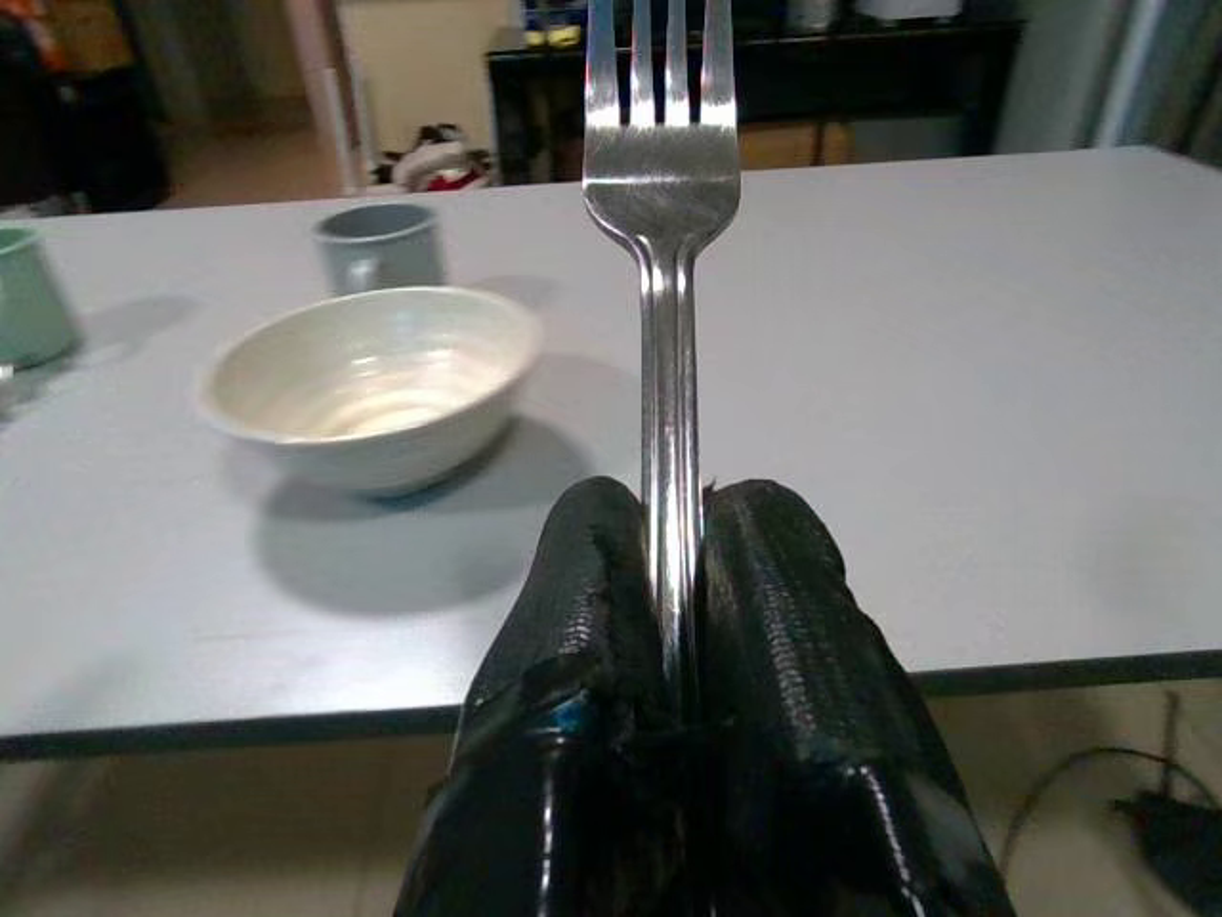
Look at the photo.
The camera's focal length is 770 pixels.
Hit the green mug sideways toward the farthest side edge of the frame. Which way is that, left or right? Right
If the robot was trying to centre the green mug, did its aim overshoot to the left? No
